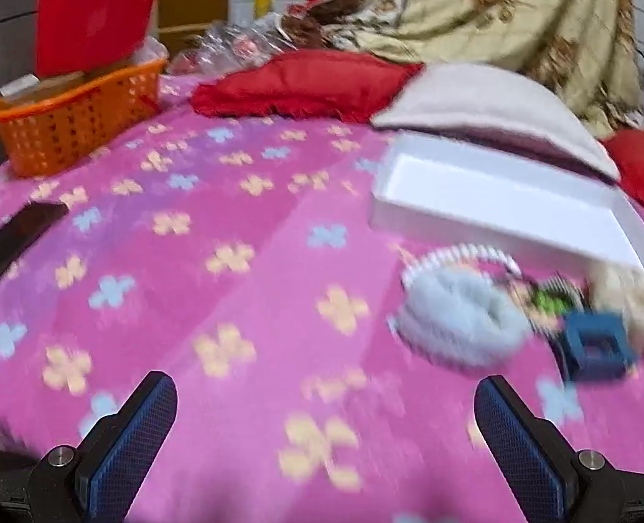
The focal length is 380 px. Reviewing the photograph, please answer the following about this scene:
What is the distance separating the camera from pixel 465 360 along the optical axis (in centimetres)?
22.1

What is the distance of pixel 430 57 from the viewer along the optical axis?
2.961ft

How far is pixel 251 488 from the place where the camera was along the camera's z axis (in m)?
0.166

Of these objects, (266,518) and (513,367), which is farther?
(513,367)

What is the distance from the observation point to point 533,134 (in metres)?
0.514

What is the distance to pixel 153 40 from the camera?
0.554 metres

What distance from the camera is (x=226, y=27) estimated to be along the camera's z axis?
0.911m

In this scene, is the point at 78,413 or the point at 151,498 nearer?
the point at 151,498

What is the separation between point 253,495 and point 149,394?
108mm

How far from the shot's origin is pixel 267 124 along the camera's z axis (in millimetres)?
587

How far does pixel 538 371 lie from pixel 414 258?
142 millimetres

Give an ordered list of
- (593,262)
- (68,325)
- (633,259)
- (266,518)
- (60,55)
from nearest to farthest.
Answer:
(266,518) → (68,325) → (593,262) → (633,259) → (60,55)

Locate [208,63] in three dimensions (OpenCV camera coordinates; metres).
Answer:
(-0.299, -0.524, 0.885)

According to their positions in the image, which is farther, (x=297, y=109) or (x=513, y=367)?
(x=297, y=109)

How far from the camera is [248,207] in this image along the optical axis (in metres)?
0.380

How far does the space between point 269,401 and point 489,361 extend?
0.445ft

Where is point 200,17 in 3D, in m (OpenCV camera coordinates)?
(-0.466, -0.944, 1.203)

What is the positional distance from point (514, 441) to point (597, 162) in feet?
2.018

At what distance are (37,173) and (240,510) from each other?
1.740 ft

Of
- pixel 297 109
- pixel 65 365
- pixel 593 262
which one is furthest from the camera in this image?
pixel 297 109

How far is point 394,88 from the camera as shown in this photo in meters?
0.606

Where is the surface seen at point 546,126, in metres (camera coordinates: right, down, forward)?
(0.360, -0.222, 0.516)

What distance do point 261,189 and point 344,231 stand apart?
4.58 inches
